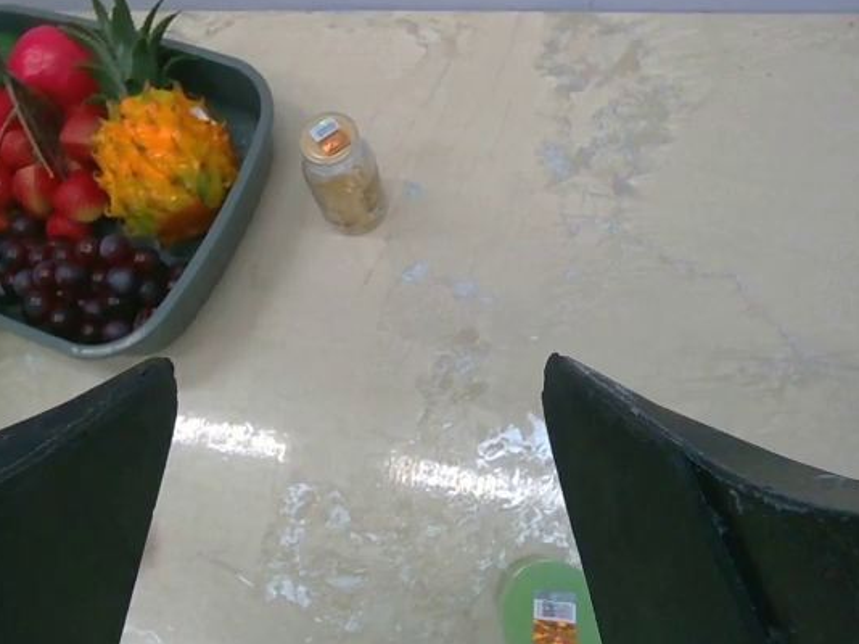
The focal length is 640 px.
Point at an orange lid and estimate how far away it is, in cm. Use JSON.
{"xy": [328, 137], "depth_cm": 40.6}
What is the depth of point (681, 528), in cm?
8.6
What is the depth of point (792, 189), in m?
0.437
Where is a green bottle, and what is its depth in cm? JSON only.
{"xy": [552, 615], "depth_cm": 27.7}
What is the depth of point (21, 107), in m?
0.461
